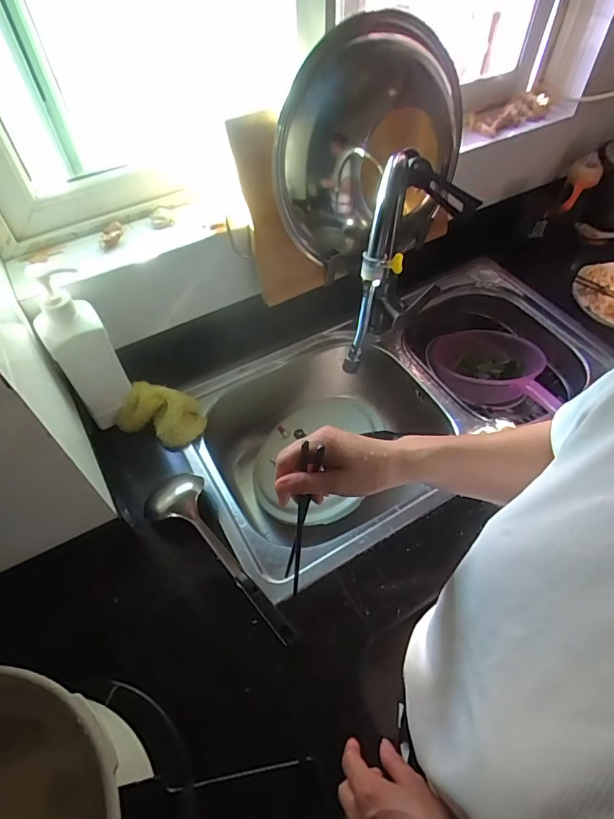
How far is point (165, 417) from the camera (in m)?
0.738
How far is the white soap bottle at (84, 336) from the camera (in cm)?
67.6
